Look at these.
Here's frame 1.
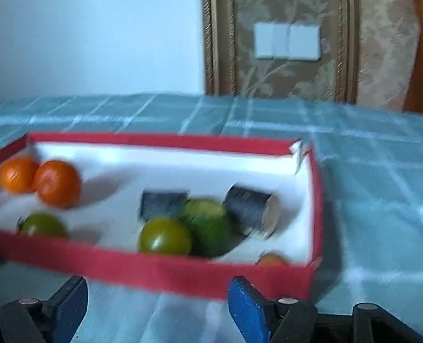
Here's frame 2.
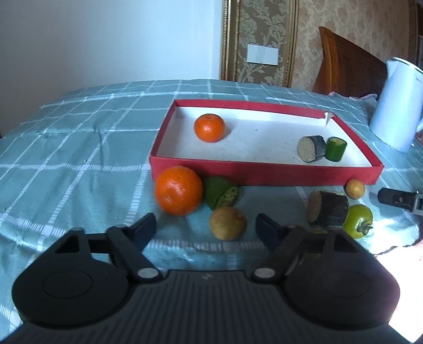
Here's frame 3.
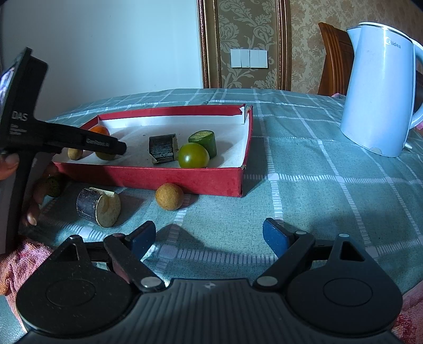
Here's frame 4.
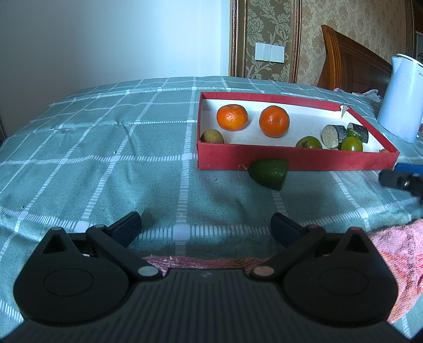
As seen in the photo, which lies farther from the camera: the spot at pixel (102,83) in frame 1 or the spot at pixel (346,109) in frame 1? Ranking the spot at pixel (102,83) in frame 1 and the spot at pixel (346,109) in frame 1 by depth, the farther comes out as the spot at pixel (102,83) in frame 1.
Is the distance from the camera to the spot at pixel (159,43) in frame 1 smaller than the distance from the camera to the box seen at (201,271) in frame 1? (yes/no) No.
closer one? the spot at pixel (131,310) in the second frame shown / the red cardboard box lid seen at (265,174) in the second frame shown From the camera's viewpoint, the closer of the spot at pixel (131,310) in the second frame shown and the red cardboard box lid seen at (265,174) in the second frame shown is the spot at pixel (131,310) in the second frame shown.
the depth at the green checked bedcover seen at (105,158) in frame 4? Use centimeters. Looking through the camera, the green checked bedcover seen at (105,158) in frame 4 is about 22.7cm away.
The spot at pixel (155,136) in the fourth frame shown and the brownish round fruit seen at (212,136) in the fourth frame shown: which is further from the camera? When the spot at pixel (155,136) in the fourth frame shown and the brownish round fruit seen at (212,136) in the fourth frame shown are compared by camera distance, the farther is the spot at pixel (155,136) in the fourth frame shown.
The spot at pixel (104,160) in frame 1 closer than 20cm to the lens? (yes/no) No.
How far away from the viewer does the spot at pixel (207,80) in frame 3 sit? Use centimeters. The spot at pixel (207,80) in frame 3 is at a depth of 79.5cm.
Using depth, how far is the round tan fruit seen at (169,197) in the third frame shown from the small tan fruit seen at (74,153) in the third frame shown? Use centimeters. The distance from the round tan fruit seen at (169,197) in the third frame shown to the small tan fruit seen at (74,153) in the third frame shown is 21.1cm.
